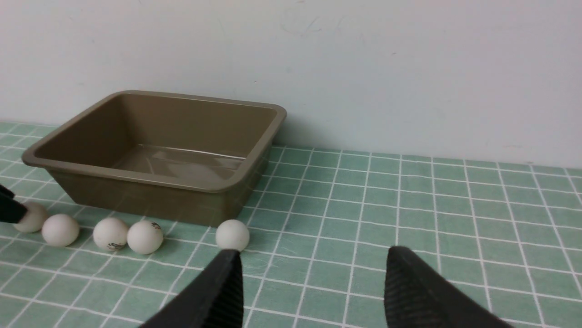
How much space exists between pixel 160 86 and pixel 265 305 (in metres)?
0.441

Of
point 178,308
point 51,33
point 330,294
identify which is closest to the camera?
point 178,308

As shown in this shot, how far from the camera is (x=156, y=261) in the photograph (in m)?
0.497

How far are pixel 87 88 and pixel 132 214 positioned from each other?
1.011 feet

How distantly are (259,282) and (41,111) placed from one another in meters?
0.613

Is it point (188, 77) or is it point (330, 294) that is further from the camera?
point (188, 77)

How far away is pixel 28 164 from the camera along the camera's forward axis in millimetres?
533

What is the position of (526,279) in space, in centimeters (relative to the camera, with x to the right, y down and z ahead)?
(24.7, 11.8, 45.2)

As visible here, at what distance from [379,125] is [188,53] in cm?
32.5

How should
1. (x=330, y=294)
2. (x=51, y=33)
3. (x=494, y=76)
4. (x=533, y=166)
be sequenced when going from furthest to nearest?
(x=51, y=33) > (x=533, y=166) > (x=494, y=76) > (x=330, y=294)

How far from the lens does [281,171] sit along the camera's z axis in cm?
64.9

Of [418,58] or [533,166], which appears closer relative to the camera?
[418,58]

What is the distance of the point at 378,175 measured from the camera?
2.057 ft

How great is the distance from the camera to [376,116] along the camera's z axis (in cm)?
64.9

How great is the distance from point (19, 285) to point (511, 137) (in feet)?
2.225

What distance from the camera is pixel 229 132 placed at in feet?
2.201

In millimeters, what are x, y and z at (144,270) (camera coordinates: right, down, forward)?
(-182, 116, 485)

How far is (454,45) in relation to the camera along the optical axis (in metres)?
0.561

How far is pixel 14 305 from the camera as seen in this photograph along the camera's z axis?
1.472ft

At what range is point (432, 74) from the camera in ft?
1.939

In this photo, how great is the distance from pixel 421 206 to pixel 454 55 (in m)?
0.212

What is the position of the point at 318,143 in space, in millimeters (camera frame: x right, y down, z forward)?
(32, -48, 700)

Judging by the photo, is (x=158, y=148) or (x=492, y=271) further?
(x=158, y=148)
